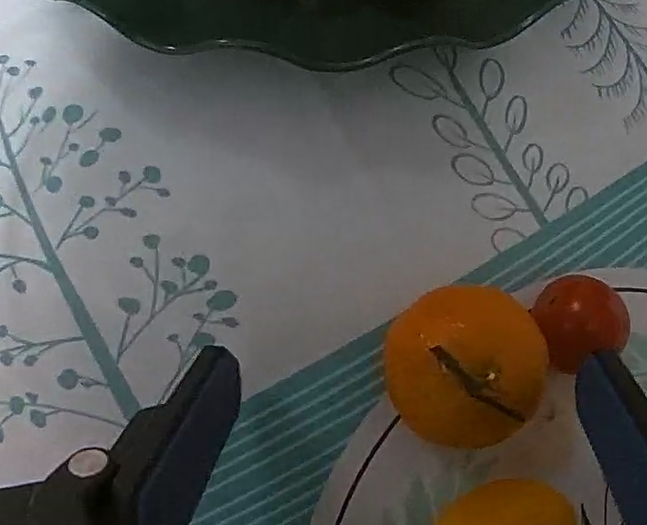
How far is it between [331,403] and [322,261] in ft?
0.124

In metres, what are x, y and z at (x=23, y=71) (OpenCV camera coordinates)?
(-0.098, -0.057, 0.147)

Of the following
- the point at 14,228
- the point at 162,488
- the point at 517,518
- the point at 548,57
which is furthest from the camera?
the point at 548,57

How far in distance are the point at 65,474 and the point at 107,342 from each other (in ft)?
0.206

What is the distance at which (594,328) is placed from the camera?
12.7 centimetres

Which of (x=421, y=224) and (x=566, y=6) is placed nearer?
(x=421, y=224)

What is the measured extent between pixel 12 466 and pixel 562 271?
0.170 metres

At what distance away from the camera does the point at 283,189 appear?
0.148 meters

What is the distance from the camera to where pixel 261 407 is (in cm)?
13.7

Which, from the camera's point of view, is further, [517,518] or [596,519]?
[596,519]

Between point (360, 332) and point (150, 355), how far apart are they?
0.056 m

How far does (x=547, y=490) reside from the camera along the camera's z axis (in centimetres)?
11.9

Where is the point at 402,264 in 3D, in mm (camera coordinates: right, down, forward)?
(21, 1, 148)

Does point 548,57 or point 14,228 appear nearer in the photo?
point 14,228

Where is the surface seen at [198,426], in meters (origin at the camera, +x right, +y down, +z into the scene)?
(-0.024, 0.030, 0.096)

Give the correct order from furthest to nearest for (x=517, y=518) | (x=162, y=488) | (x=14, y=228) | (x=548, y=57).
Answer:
(x=548, y=57)
(x=14, y=228)
(x=517, y=518)
(x=162, y=488)

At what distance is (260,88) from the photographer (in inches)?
6.04

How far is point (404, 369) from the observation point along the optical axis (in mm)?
120

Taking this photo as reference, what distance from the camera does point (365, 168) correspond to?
15.2 cm

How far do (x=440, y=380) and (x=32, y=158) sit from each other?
0.127 meters

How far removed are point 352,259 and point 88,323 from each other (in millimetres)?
74

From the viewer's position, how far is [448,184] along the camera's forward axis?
15.4 centimetres

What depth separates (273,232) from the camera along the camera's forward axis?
0.146m
